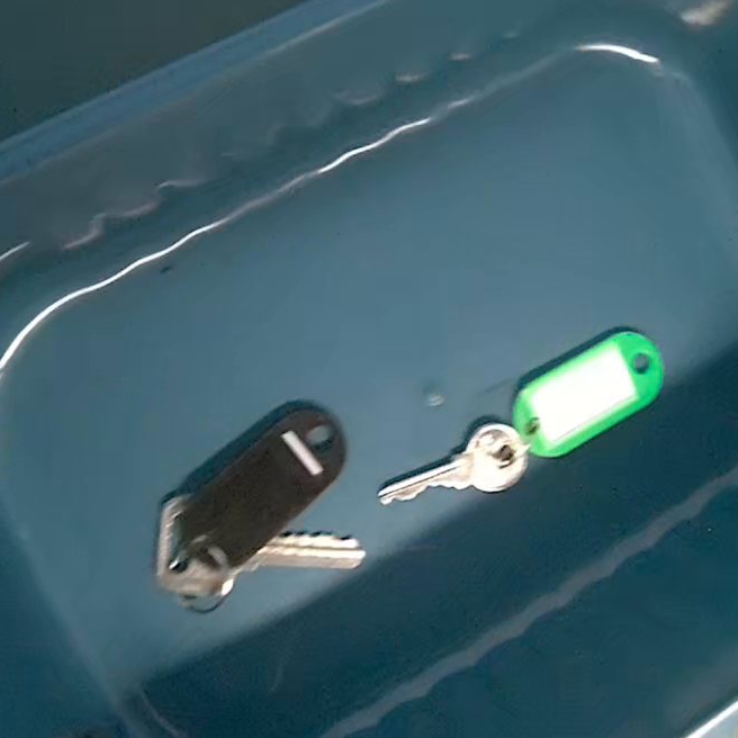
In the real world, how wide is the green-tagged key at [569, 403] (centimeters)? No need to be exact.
2

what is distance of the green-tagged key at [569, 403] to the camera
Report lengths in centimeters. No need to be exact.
22

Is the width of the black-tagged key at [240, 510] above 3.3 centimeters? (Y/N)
N

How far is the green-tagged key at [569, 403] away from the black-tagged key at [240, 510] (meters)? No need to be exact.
0.09

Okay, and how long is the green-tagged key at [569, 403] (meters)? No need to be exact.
0.05

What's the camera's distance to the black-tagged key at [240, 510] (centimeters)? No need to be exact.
20

